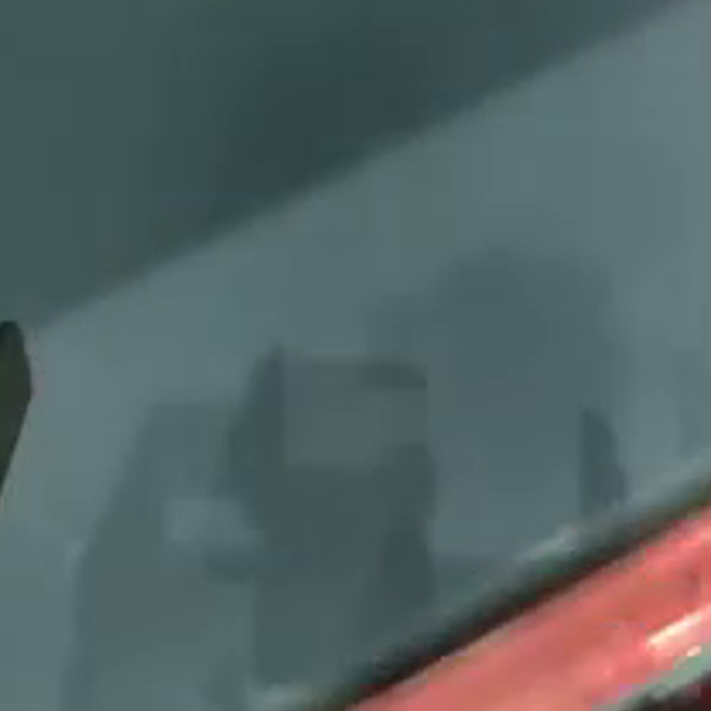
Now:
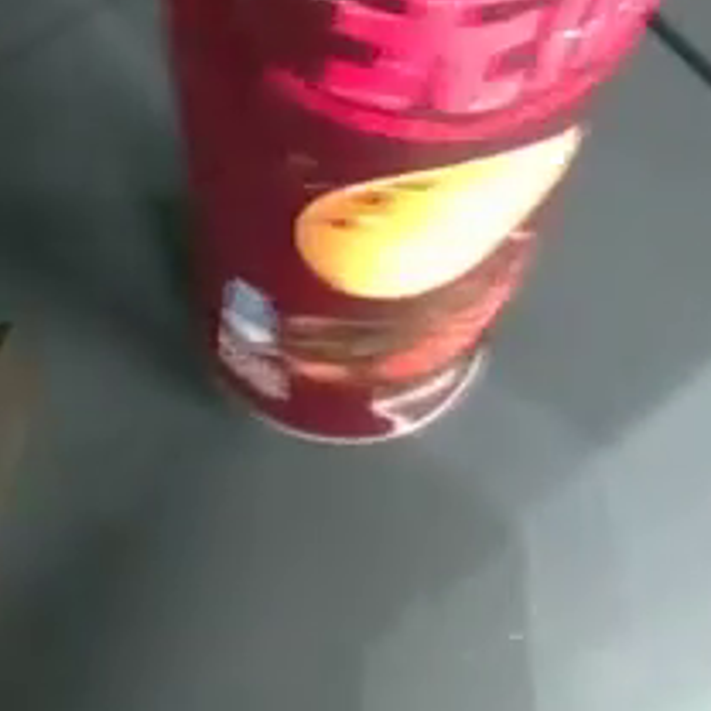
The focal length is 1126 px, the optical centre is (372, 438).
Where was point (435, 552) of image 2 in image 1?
out of view
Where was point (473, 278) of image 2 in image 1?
out of view
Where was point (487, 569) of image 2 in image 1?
out of view
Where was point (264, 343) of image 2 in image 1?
out of view
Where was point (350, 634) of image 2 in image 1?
out of view
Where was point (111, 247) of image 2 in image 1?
out of view
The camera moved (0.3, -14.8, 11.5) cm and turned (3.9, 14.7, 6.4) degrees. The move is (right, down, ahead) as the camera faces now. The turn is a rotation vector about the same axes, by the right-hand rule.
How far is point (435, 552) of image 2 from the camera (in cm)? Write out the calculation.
Same point in image 1: out of view, so can't triangulate
Depth: about 23.4 cm
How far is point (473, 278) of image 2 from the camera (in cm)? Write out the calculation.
Same point in image 1: out of view, so can't triangulate
Depth: about 18.6 cm
